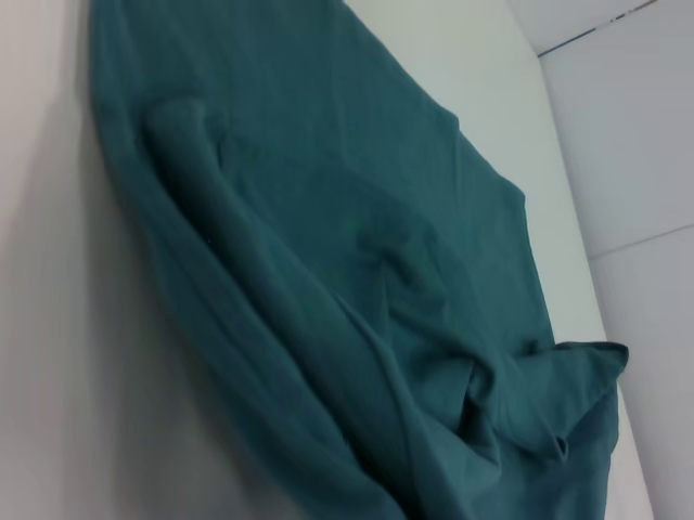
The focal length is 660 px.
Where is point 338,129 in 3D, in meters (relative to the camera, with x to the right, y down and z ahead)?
(-0.001, -0.082, 0.400)

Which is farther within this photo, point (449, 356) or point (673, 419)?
point (673, 419)

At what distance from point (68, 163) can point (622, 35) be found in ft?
3.529

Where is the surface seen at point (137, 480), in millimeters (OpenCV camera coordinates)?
(-62, 67, 205)

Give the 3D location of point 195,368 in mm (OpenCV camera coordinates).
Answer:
(-52, 38, 240)

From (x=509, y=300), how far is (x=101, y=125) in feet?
1.380

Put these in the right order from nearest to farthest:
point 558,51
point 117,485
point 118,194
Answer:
point 117,485, point 118,194, point 558,51

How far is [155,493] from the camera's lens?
209 millimetres

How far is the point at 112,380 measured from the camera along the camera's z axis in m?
0.209

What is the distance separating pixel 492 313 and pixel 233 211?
12.42 inches

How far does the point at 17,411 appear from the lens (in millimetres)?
181

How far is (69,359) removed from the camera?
0.652 feet

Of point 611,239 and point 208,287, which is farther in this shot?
point 611,239

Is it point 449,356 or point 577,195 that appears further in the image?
point 577,195

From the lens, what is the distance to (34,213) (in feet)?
0.671

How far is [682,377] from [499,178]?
40.9 centimetres

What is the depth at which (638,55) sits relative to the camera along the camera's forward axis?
105.3cm

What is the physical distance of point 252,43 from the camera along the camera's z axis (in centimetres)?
34.8

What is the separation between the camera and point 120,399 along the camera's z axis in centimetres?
20.9

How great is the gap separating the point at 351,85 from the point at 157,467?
0.298 m

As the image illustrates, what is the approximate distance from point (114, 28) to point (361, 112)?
8.09 inches

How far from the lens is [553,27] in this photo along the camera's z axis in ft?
3.651

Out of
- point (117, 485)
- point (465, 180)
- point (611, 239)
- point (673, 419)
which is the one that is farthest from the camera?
point (611, 239)
